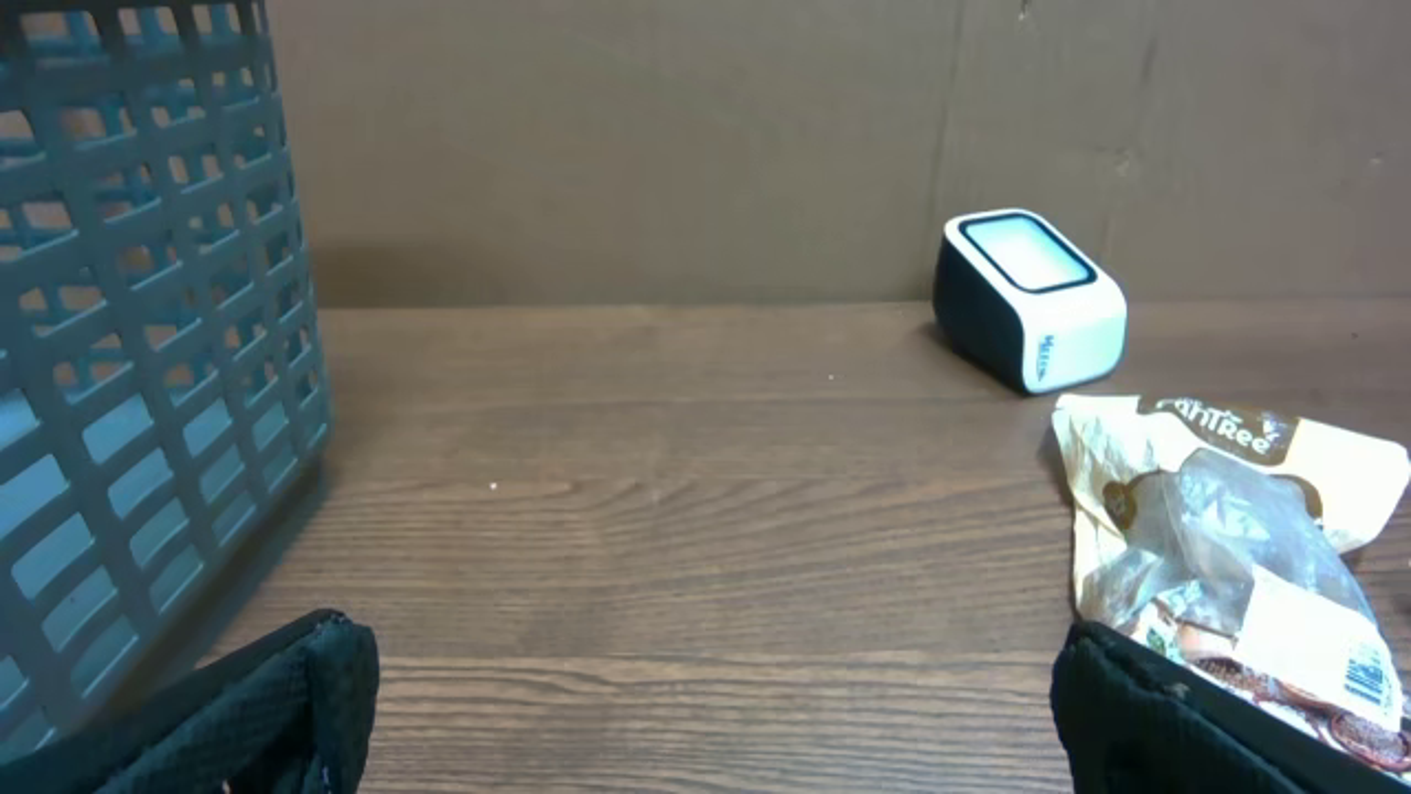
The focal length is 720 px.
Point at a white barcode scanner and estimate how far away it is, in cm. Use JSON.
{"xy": [1030, 305], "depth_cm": 45.6}
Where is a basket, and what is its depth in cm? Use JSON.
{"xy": [164, 382], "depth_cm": 25.4}
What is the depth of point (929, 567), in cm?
34.2
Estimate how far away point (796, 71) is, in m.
0.539
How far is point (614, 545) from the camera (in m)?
0.360
